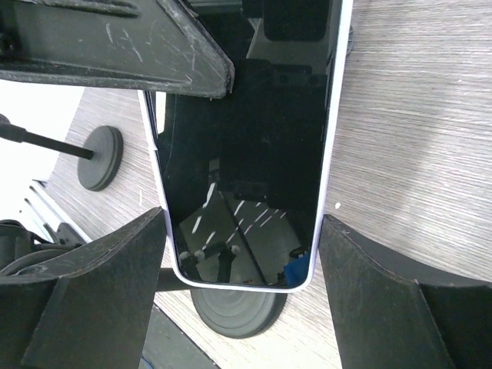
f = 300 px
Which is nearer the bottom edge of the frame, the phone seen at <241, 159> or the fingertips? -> the fingertips
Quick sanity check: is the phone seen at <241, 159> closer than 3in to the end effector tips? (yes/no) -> yes
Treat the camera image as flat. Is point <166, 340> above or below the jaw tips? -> below
